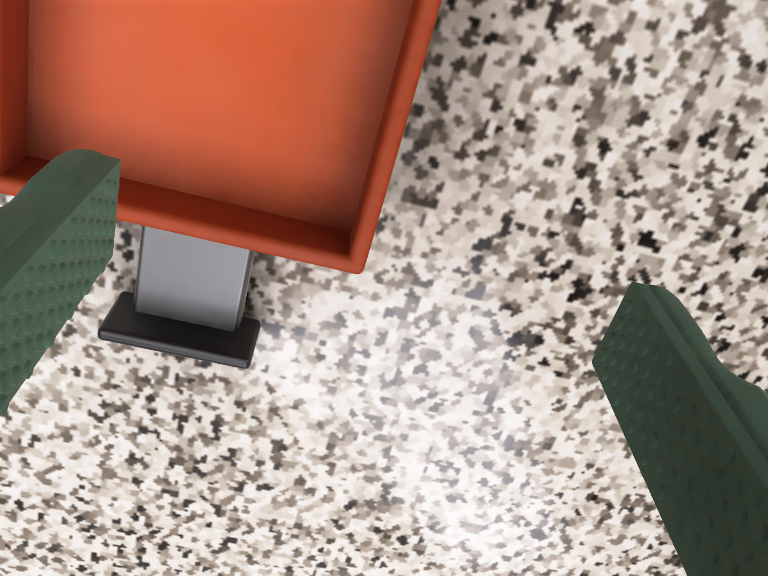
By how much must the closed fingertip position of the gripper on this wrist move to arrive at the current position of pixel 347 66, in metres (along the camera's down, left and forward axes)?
(-0.053, 0.008, 0.035)

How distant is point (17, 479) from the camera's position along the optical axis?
0.29m

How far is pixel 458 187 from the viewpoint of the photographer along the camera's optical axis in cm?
23.0

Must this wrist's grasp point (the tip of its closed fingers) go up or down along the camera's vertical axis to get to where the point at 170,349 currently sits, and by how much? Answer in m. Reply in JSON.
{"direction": "down", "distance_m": 0.024}

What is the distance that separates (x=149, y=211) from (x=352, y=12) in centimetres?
7.2

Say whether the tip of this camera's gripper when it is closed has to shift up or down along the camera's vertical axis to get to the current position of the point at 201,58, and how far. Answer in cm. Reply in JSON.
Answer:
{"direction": "up", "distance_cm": 5.5}

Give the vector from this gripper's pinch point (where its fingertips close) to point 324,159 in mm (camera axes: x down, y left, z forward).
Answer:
(-31, 15, 48)

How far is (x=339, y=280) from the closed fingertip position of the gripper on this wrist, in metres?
0.10

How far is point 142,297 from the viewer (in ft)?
0.77

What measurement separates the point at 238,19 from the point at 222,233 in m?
0.05

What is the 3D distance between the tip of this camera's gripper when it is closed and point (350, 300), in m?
0.11

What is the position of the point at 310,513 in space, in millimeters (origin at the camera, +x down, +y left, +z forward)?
(97, 32, 305)

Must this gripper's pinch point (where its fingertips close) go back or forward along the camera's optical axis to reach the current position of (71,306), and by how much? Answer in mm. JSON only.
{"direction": "back", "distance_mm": 25}

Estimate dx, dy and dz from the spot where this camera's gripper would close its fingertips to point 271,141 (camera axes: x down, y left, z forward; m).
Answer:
(-0.036, 0.029, 0.045)

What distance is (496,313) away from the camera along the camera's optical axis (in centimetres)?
25.5

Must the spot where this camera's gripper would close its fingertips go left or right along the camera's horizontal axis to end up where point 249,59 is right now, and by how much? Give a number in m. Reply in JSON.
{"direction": "left", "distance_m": 0.033}

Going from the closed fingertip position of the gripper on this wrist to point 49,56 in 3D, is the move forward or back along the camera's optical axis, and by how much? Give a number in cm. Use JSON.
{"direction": "forward", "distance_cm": 3.3}

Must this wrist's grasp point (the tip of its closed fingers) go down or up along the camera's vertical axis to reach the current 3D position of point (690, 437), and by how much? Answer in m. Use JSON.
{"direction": "down", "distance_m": 0.028}

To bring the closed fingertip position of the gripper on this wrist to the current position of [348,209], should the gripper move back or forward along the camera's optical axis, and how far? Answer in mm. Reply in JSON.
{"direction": "forward", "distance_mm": 55}

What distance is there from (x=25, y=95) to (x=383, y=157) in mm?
94
